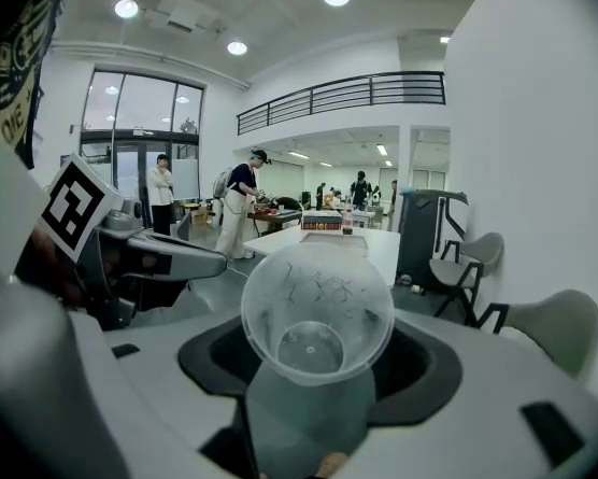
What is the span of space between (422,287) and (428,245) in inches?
18.35

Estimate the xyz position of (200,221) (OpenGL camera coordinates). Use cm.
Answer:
(-293.5, 51.1, -449.6)

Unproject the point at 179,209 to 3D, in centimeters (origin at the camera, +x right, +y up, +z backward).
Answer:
(-377.1, 88.7, -450.0)

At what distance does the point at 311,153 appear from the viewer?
5.292 metres

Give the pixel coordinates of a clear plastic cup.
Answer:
(336, 291)

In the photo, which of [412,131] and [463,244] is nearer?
[463,244]

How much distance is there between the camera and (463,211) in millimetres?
1095

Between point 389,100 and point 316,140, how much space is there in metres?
2.279

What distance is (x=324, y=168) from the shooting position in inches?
228.43

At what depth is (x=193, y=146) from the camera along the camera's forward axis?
4348mm

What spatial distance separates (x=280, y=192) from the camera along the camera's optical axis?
6.580m

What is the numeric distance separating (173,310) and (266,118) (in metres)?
5.191

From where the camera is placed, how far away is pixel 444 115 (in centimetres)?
170.2

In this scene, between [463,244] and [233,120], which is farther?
[233,120]

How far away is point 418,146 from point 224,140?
19.568ft

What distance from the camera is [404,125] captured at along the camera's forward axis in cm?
219.8

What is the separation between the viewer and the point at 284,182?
650.4 cm

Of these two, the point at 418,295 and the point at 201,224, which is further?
the point at 201,224
